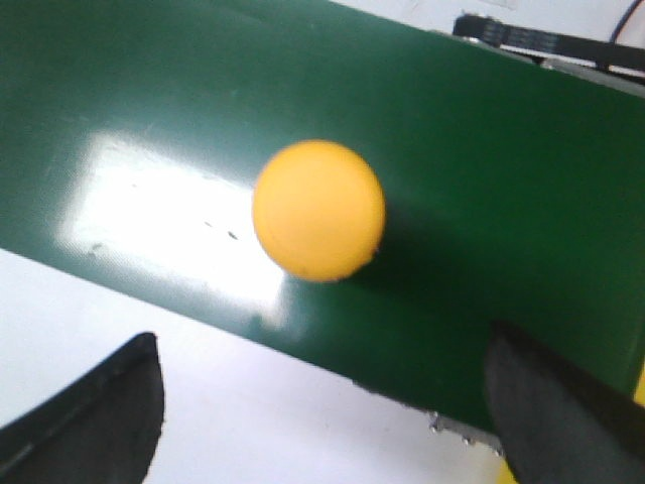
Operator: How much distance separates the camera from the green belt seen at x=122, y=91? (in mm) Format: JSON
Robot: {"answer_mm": 218}
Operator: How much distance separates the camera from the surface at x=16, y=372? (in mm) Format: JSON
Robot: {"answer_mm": 288}
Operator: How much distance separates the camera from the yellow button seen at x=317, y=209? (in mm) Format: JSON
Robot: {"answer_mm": 121}
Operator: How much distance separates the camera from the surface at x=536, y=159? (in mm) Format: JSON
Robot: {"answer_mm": 208}
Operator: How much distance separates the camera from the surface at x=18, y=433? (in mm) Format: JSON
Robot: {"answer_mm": 75}
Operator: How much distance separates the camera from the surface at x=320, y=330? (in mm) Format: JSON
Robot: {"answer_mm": 210}
